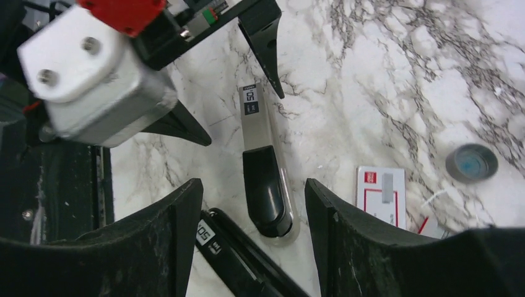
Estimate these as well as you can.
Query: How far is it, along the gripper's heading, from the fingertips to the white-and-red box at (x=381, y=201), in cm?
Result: ~3.0 centimeters
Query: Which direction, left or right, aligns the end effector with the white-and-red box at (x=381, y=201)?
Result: right
